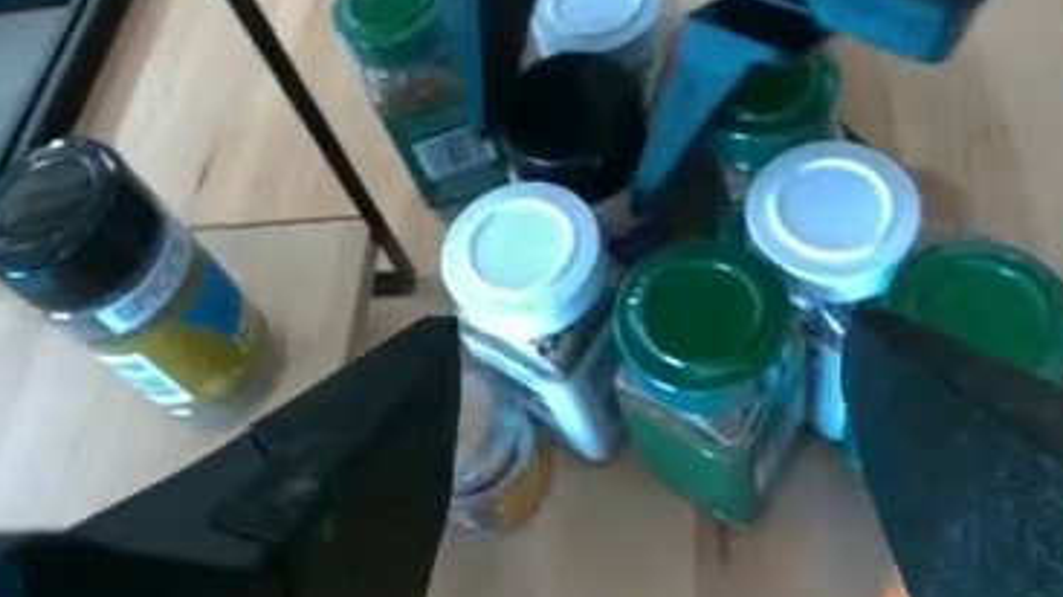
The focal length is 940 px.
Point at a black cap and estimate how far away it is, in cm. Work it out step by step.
Position in the image: (70, 224)
Endpoints: (10, 286), (127, 169)
Size in the image = sqrt((127 - 10)^2 + (286 - 169)^2) = 165 px
Real size: about 4.1 cm
Depth = focal length * real size / size in the image = 940 * 4.1 / 165 = 23.4 cm
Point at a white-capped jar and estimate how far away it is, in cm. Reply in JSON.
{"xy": [522, 250], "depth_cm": 25.7}
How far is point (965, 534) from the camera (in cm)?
7.9
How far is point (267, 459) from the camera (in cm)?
6.9
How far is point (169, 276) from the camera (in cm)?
26.2
